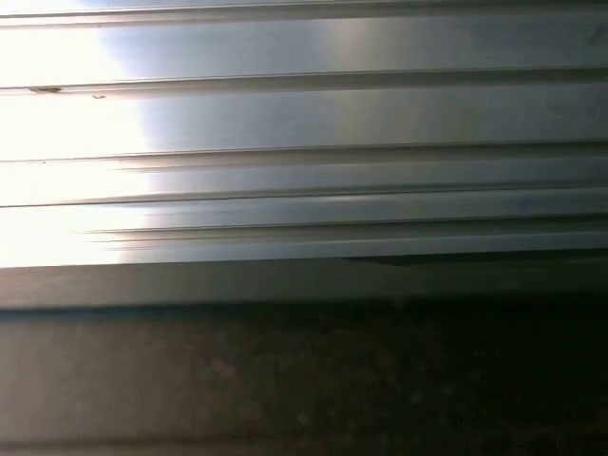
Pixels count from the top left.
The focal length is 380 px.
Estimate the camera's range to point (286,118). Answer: About 20.0 centimeters
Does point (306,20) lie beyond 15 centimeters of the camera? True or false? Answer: True
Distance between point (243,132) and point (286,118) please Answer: About 2.4 centimeters
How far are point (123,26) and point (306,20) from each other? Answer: About 9.5 centimeters
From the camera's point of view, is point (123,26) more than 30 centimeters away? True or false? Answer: False
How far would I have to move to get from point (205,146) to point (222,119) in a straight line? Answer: About 1.7 centimeters
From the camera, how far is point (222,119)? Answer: About 19.9 centimeters
